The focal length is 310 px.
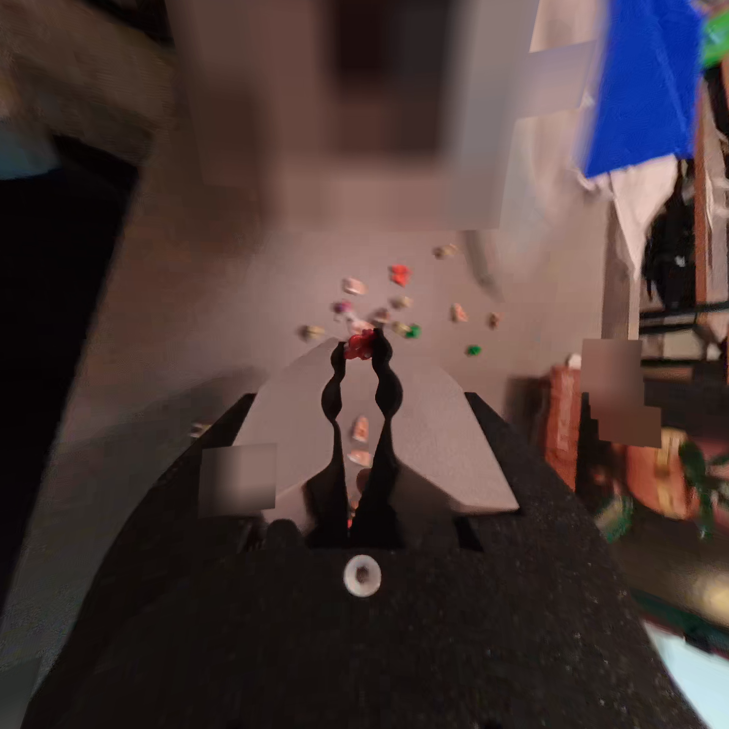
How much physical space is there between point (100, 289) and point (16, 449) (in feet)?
0.37

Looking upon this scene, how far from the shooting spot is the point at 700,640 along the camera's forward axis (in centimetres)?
13.5

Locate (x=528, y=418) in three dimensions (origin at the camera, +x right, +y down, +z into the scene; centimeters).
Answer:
(17.7, 5.8, 32.9)

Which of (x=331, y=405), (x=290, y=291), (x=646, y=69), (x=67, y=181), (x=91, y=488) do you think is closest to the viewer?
(x=331, y=405)

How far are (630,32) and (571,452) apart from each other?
0.37 m

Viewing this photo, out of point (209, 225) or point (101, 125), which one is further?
point (101, 125)

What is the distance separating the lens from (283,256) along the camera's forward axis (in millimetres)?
171

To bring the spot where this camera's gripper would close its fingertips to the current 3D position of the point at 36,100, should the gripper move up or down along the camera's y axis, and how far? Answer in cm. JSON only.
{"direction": "up", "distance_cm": 52.1}

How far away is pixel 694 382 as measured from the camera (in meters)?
0.25

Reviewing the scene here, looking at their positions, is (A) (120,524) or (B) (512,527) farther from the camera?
(A) (120,524)

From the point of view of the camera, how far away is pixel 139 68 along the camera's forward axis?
71.1 cm

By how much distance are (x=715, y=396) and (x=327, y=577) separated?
339 millimetres

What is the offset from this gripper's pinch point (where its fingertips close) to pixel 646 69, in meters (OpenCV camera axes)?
(0.267, -0.268, 0.145)

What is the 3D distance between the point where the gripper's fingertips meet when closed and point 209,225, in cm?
9.4

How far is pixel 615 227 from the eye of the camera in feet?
1.69

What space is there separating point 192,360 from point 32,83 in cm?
93.3

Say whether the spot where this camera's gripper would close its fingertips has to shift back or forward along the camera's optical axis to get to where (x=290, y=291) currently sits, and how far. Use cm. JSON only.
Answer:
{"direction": "forward", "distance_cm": 3.0}

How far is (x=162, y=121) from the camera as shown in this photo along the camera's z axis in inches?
5.43

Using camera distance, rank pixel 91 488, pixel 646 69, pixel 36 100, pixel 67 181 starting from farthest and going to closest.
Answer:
pixel 36 100
pixel 646 69
pixel 67 181
pixel 91 488

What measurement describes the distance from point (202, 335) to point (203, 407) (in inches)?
1.35

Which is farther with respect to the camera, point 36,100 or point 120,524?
point 36,100

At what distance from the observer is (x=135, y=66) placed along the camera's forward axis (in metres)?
0.71

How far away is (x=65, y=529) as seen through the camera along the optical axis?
0.385ft

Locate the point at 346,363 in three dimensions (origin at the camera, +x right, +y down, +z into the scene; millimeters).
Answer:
(-11, 0, 195)

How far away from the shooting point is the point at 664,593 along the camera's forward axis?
0.729ft

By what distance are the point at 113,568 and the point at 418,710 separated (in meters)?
0.05

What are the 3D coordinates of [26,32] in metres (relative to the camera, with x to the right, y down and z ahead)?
(-0.670, -0.658, 0.607)
